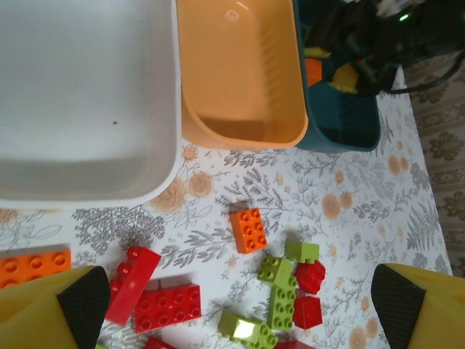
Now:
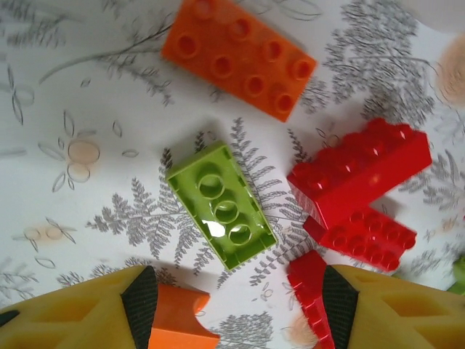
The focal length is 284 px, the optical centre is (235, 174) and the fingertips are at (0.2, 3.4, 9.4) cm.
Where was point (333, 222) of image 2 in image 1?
[124, 321]
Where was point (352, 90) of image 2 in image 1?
[106, 243]
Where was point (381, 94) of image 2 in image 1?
[127, 234]
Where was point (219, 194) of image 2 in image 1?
out of view
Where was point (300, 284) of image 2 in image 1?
out of view
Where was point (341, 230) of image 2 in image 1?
[143, 318]
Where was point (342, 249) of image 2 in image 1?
[152, 327]
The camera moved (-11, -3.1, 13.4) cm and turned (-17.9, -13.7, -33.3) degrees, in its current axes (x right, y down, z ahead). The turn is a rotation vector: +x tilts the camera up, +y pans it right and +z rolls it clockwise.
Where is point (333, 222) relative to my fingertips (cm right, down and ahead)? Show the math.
In image 1: (124, 321)
Lens distortion: small
Corrected for the turn = (124, 321) rotated by (17.9, 13.7, 33.3) degrees = (169, 166)
Parallax in x = 169 - 333 = -164 px
Pixels from centre = 169 - 235 = -66 px
Depth = (focal length * move right - pixels from centre * move ahead) / parallax = (284 * (-11) - (-66) * 13.4) / (-164) = (-3124 - (-884.4)) / (-164) = -2239.6 / (-164) = 13.7 cm
Right of the camera = (x - centre x) * depth / focal length = (333 - 235) * 13.7 / 284 = 4.7 cm
Down from the camera = (y - centre y) * depth / focal length = (222 - 174) * 13.7 / 284 = 2.3 cm
From the fingertips = (right, down, depth) - fingertips = (4.7, 2.3, 13.7) - (0.2, 3.4, 9.4) = (4.5, -1.1, 4.3) cm
Is that point where the fingertips would close? no
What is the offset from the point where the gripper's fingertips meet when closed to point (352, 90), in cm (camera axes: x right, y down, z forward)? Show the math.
In image 1: (106, 243)
Lens distortion: small
Corrected for the turn = (106, 243) rotated by (17.9, 13.7, 33.3) degrees = (187, 98)
Parallax in x = 187 - 352 = -165 px
Pixels from centre = 187 - 235 = -48 px
Depth = (focal length * move right - pixels from centre * move ahead) / parallax = (284 * (-11) - (-48) * 13.4) / (-165) = (-3124 - (-643.2)) / (-165) = -2480.8 / (-165) = 15.0 cm
Right of the camera = (x - centre x) * depth / focal length = (352 - 235) * 15.0 / 284 = 6.2 cm
Down from the camera = (y - centre y) * depth / focal length = (90 - 174) * 15.0 / 284 = -4.4 cm
From the fingertips = (right, down, depth) - fingertips = (6.2, -4.4, 15.0) - (0.2, 3.4, 9.4) = (6.0, -7.8, 5.6) cm
Is that point where the fingertips would close? no
